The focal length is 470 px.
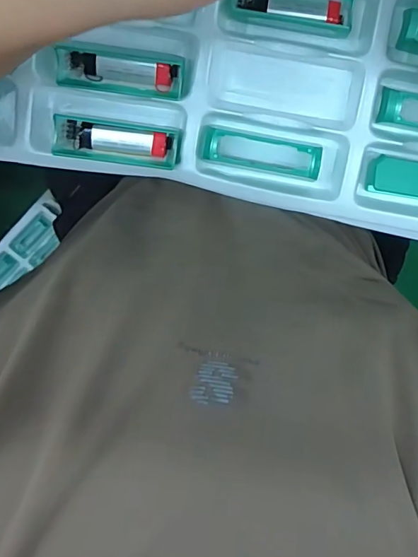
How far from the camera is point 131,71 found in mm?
292

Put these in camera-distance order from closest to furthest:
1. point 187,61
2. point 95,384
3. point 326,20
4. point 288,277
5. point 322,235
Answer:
point 95,384, point 326,20, point 187,61, point 288,277, point 322,235

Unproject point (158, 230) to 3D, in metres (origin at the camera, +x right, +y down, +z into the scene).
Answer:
(-0.035, -0.038, 0.348)

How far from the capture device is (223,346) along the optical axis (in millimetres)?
271

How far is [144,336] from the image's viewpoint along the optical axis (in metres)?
0.26

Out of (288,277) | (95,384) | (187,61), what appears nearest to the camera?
(95,384)

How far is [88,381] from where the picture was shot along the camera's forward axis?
235mm

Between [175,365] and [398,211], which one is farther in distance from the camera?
[398,211]

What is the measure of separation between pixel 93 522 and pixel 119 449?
0.02 meters

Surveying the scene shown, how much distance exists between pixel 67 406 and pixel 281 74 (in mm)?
230

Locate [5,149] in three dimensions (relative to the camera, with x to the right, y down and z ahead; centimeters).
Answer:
(-13.5, -9.0, 32.6)

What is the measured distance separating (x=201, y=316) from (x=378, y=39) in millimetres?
204

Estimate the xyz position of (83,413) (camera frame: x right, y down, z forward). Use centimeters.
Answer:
(-4.9, 5.1, 22.4)

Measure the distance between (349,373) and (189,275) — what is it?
10.9 cm

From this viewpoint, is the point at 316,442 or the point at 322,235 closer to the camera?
the point at 316,442

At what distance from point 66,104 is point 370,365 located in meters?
0.26

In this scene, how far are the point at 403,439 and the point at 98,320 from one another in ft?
0.53

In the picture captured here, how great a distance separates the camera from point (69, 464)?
21.0 centimetres

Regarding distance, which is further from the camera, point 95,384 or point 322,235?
point 322,235

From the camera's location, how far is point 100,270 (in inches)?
11.55

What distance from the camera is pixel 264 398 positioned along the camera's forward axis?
0.25m

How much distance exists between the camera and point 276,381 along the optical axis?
10.32 inches

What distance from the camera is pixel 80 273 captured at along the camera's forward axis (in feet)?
0.96
